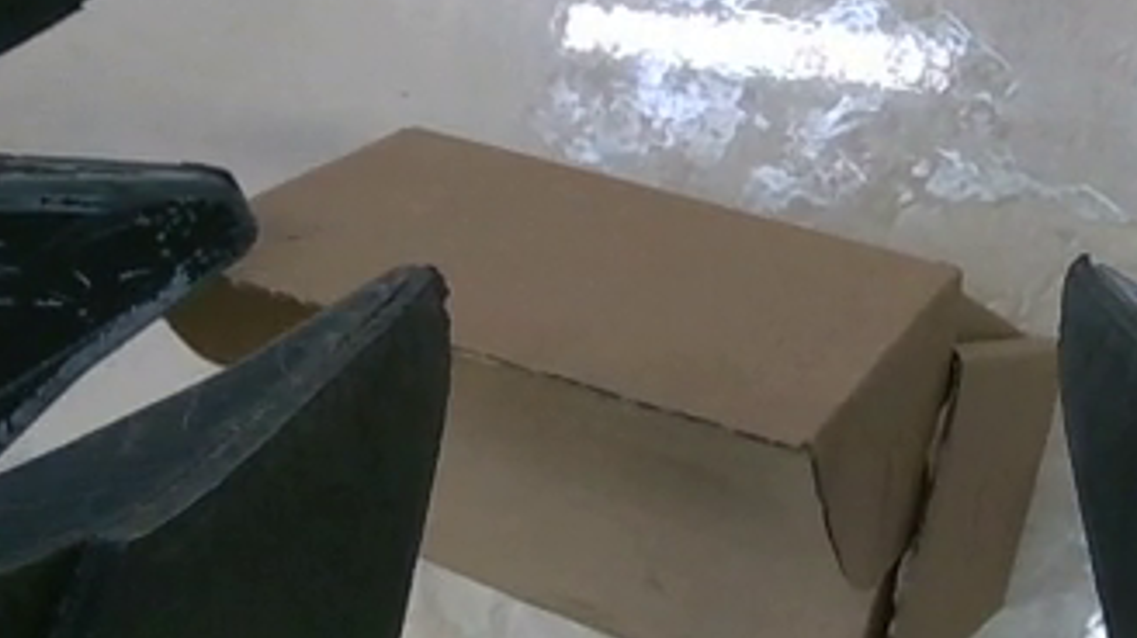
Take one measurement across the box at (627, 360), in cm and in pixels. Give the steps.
Actual size ≈ 7.1 cm
Endpoints: (530, 600), (692, 201)
Apparent size = √((692 - 530)² + (600 - 201)²) = 431 px
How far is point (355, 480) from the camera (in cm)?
11.6
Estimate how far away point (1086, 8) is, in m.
0.304
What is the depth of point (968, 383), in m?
0.210
